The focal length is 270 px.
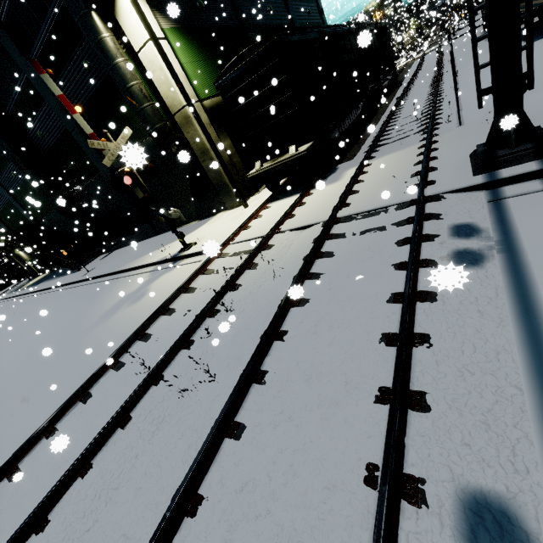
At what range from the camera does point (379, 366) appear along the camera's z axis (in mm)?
3293

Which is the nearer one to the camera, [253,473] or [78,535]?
[253,473]

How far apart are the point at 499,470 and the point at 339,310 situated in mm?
2565

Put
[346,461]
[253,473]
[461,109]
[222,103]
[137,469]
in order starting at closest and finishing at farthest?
[346,461]
[253,473]
[137,469]
[461,109]
[222,103]

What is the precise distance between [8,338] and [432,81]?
30.8 m

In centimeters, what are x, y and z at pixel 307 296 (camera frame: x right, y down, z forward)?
(69, 48, 516)

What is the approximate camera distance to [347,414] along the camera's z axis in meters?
3.02

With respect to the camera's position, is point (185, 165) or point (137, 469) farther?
point (185, 165)

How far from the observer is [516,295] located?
11.3 feet

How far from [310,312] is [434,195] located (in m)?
3.87

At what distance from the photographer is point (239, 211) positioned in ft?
43.3

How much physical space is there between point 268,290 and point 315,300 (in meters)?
1.43

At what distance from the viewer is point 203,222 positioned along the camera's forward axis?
15117mm

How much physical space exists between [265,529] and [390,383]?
189cm

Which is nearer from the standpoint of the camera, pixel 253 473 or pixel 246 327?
pixel 253 473

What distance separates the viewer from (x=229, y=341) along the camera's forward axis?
5.25 m

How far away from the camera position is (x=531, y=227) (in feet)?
13.9

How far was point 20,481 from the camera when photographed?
4801 mm

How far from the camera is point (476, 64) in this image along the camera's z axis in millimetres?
5383

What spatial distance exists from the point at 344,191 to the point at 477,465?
23.2 feet

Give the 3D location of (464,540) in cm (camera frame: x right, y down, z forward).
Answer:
(139, 193, 196)

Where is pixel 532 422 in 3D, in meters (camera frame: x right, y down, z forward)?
(2.33, 1.34, 2.42)

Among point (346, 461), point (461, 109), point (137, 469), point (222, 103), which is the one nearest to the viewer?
point (346, 461)
